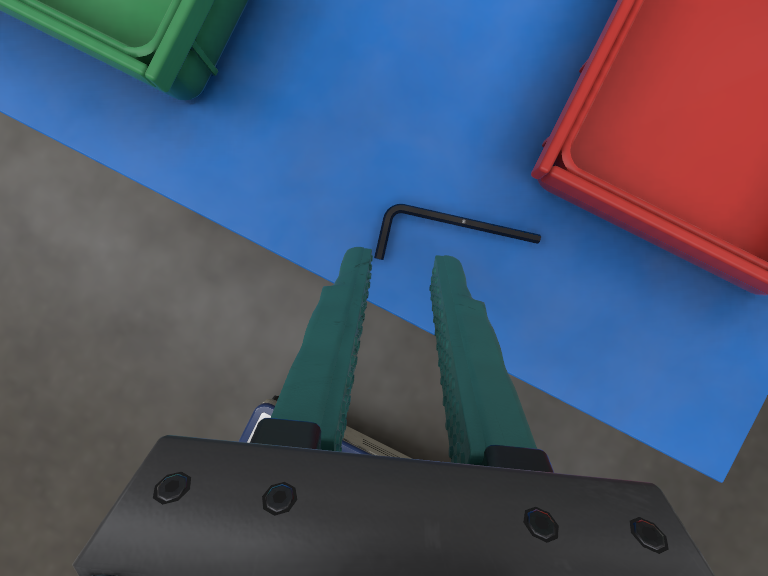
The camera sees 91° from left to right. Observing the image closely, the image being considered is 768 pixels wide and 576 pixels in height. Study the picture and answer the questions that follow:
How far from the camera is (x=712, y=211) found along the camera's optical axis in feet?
0.752

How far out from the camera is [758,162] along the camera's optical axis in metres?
0.229

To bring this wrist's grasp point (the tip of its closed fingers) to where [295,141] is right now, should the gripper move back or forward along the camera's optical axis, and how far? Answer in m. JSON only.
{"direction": "forward", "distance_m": 0.066}

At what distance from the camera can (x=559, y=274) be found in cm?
23.3

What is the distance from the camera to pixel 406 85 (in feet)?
0.768

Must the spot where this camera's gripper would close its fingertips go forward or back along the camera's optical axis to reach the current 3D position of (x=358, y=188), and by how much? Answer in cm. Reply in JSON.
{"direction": "forward", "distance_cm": 6.6}

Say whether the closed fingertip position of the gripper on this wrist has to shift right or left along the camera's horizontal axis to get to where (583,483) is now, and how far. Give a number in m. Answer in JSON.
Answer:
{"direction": "right", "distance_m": 0.024}

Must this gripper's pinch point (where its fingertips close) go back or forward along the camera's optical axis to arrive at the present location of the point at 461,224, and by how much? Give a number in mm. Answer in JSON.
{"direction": "forward", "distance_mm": 62}

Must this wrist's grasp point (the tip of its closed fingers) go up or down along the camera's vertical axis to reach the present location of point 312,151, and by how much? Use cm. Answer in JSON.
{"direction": "up", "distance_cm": 7.5}

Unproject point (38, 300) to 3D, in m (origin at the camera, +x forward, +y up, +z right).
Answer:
(1.009, -0.033, -0.915)

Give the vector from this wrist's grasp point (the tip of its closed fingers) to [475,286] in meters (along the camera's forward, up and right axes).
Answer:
(0.066, -0.007, 0.048)

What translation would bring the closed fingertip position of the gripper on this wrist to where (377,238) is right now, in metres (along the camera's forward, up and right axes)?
(0.066, 0.022, -0.012)

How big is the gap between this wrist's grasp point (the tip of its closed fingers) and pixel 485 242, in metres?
0.088

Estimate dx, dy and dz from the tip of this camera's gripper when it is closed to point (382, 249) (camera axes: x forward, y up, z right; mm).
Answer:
(61, 15, -9)

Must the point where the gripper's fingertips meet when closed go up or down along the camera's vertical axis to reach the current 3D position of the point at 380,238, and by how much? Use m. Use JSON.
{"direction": "up", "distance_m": 0.021}

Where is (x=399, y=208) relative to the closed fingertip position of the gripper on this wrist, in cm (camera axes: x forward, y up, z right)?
(6.1, 3.9, 0.1)

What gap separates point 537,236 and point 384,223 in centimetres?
9.2

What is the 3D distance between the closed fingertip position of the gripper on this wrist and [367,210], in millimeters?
79

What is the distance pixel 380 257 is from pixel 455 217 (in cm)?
5.1
